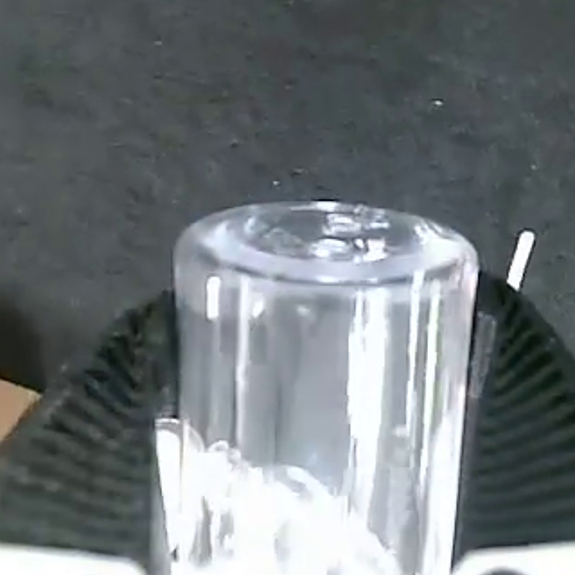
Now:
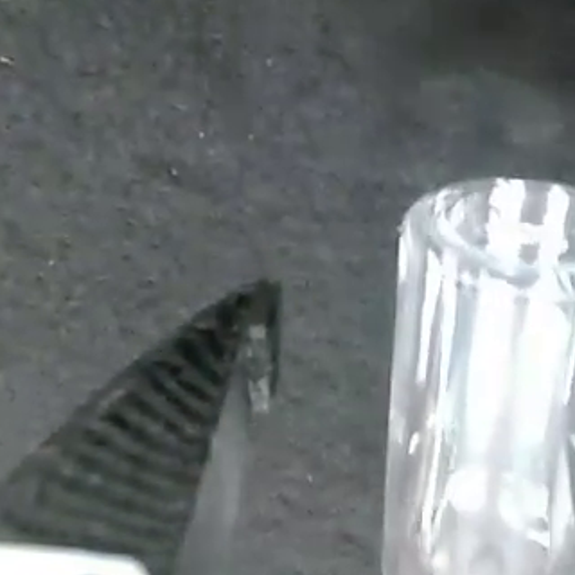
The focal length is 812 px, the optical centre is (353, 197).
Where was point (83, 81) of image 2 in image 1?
out of view
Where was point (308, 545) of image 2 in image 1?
hidden
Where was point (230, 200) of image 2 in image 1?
[324, 39]
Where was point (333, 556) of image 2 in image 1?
hidden
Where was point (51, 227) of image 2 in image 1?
[173, 13]
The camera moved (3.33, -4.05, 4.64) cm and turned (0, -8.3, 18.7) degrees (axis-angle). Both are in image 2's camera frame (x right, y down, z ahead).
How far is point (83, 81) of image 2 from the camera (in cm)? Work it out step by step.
In image 1: out of view, so can't triangulate
Depth ≈ 15.0 cm
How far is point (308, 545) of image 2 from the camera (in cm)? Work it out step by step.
In image 1: hidden, so can't triangulate
Depth ≈ 20.0 cm
